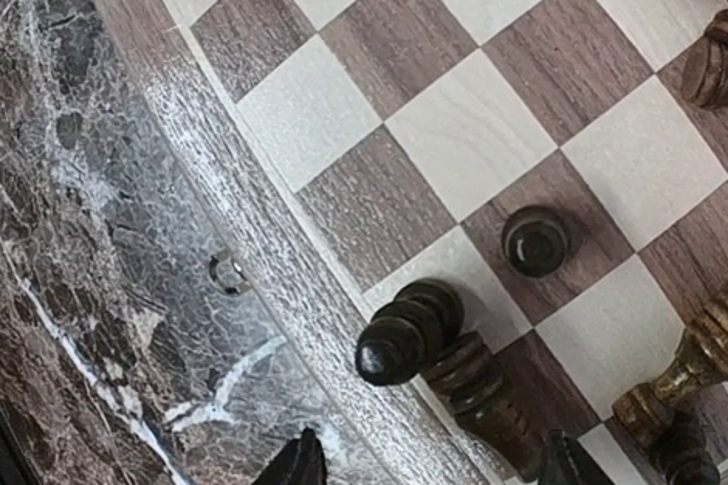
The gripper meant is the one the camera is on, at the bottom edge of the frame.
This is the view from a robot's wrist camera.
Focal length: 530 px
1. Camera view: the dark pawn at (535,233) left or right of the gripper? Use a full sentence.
In this image, the dark pawn at (535,233) sits on the gripper's right.
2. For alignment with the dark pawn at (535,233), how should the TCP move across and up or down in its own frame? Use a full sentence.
To line the gripper up with the dark pawn at (535,233) in its own frame, it should move 1.9cm right and 4.0cm up.
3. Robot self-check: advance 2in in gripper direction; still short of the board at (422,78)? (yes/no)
Yes
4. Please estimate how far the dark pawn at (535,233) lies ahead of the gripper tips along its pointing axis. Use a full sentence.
Ignoring sideways offset, the dark pawn at (535,233) is ahead of the fingertips along the gripper's pointing direction by 2.1cm.
